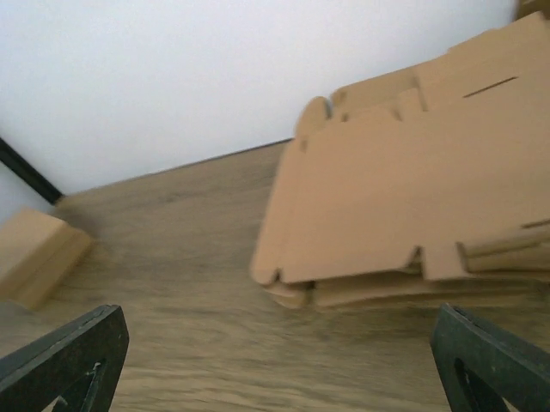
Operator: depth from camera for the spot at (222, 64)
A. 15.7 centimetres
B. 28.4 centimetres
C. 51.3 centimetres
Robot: C
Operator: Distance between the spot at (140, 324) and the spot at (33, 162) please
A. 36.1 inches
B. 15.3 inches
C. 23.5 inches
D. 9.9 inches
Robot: C
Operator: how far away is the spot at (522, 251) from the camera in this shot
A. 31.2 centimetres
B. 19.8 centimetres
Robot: B
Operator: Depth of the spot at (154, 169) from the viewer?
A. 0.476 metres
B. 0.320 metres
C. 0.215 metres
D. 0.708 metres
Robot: D
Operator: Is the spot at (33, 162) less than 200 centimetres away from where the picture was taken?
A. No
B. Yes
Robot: B
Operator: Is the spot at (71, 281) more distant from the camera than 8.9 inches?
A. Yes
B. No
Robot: A
